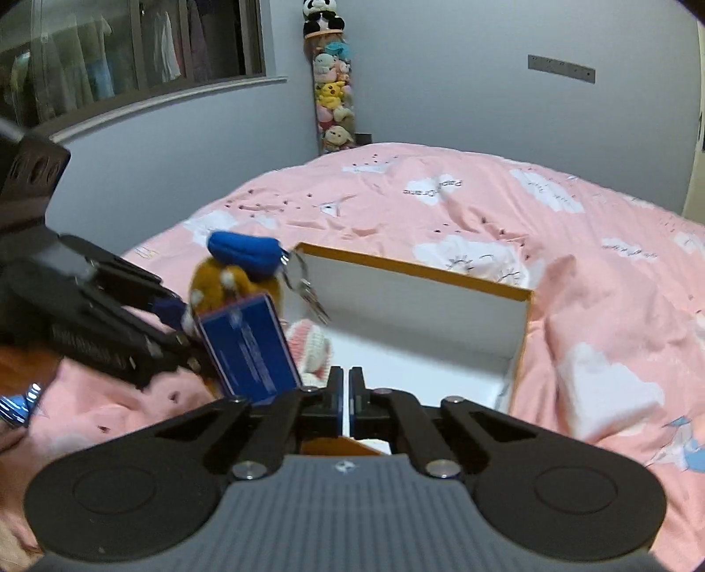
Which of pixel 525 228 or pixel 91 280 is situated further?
pixel 525 228

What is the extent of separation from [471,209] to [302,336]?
0.54 meters

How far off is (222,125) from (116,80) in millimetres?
679

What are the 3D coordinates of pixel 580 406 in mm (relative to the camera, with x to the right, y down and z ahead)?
(232, 110, 254)

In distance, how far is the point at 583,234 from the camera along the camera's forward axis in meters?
0.64

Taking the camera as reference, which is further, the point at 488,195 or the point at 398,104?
the point at 398,104

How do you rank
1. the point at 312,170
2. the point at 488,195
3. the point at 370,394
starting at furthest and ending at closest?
the point at 312,170, the point at 488,195, the point at 370,394

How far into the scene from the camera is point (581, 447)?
0.05m

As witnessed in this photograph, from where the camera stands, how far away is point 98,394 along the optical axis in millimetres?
281

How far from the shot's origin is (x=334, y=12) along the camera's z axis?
1649 millimetres

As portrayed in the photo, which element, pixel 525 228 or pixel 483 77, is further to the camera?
pixel 483 77

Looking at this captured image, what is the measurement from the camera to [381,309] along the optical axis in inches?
17.34

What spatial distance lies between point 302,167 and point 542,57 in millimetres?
1644

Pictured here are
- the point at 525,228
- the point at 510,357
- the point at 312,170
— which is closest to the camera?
the point at 510,357

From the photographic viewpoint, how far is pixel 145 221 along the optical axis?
133.4cm

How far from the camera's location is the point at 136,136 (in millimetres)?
1149

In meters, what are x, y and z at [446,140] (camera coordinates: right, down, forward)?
(0.658, -1.031, 1.941)

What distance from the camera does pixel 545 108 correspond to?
1.47 meters

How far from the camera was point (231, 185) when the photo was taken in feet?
5.67

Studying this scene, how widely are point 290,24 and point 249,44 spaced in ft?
1.01

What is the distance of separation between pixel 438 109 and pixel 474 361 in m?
2.00

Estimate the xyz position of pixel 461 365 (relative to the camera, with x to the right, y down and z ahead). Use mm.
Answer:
(143, 87, 390)

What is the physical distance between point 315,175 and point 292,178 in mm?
76
